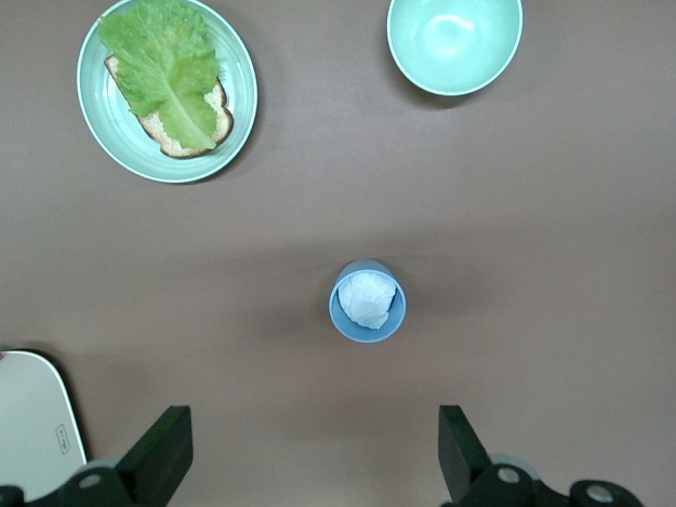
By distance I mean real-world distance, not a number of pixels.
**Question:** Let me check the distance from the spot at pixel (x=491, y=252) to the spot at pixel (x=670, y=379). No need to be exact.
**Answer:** roughly 31 centimetres

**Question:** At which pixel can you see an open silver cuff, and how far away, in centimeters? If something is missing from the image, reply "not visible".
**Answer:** not visible

